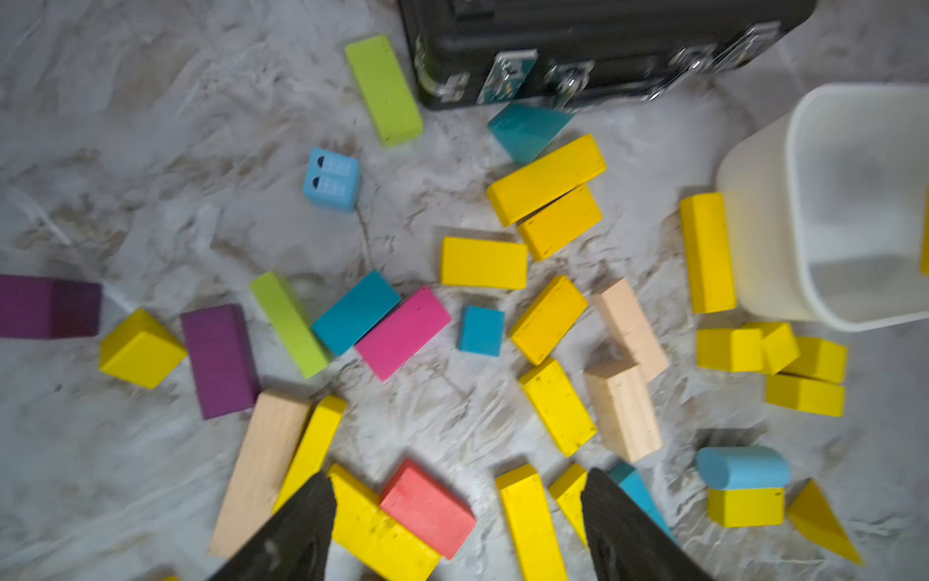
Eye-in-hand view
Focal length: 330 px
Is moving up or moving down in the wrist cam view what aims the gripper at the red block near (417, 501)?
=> down
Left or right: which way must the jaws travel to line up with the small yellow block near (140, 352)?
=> left
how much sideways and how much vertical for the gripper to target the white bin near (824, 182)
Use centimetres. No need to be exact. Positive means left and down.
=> (-35, -4)
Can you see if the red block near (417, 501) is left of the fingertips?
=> yes
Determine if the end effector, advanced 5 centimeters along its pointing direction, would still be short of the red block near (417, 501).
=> yes
